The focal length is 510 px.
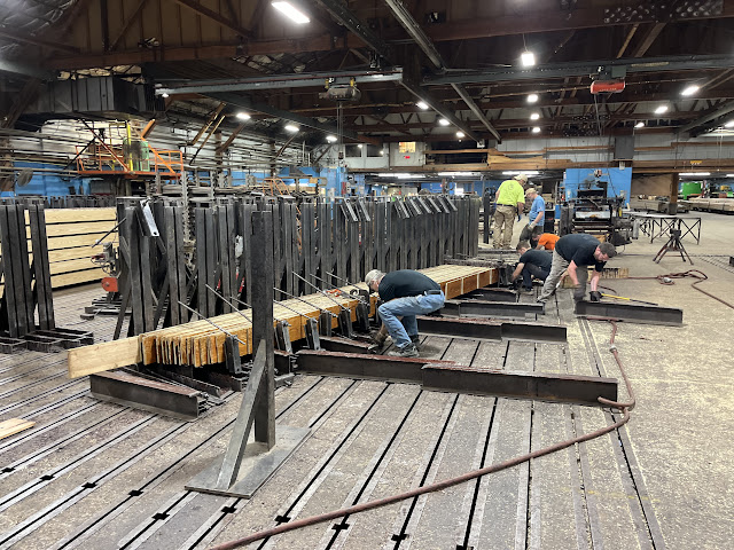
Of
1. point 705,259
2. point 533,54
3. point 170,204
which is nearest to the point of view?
point 170,204

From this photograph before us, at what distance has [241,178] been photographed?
21.5 metres

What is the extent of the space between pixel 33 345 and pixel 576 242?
24.0ft

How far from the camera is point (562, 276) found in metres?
8.73

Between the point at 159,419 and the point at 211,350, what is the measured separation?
71cm

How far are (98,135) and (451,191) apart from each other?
1184 centimetres

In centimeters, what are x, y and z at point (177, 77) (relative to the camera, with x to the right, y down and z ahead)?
(-455, -475, 1230)

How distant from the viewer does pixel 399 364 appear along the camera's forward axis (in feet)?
16.1

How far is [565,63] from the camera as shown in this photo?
992 cm

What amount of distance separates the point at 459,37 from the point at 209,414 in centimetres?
762

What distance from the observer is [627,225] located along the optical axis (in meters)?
13.8

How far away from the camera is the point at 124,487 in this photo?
10.2 feet

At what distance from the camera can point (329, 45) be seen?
30.7 feet

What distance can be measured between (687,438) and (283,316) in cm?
364

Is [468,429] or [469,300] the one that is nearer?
[468,429]

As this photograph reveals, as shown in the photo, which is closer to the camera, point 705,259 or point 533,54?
point 533,54

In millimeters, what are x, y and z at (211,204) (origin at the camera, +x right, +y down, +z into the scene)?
(-1715, -778, 5656)

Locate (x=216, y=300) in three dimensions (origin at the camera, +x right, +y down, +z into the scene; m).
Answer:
(-1.64, 0.28, 5.57)

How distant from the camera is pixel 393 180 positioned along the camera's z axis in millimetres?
30094

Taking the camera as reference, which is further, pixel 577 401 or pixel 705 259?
pixel 705 259

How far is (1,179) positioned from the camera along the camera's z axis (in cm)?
1217

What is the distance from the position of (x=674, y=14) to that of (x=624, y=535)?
8.05 metres

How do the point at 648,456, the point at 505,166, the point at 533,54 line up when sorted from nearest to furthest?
the point at 648,456 < the point at 533,54 < the point at 505,166
